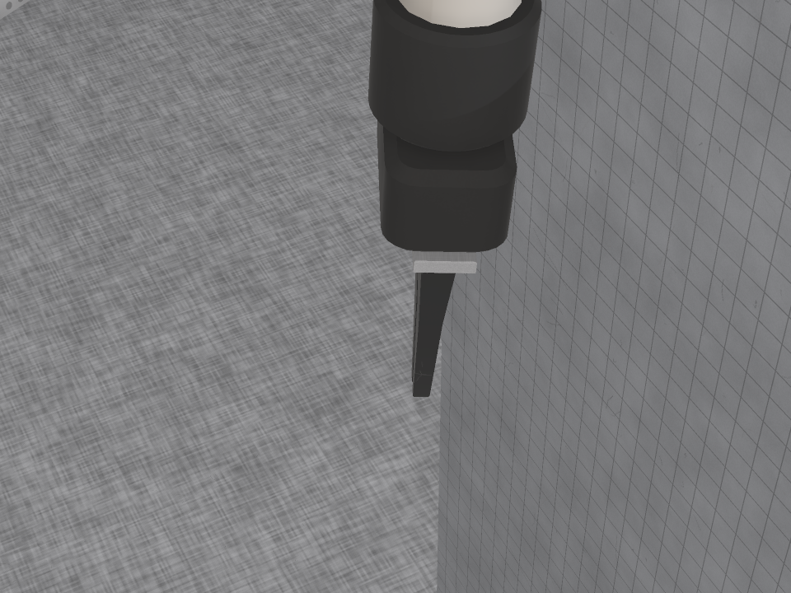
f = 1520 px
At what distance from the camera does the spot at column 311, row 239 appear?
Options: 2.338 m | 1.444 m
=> 2.338 m
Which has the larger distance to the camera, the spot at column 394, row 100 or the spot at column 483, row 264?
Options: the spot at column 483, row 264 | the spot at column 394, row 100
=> the spot at column 483, row 264
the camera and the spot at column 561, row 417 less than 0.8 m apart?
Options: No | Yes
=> No
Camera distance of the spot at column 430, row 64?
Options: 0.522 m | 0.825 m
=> 0.522 m
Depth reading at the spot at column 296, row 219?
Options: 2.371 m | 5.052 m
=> 2.371 m
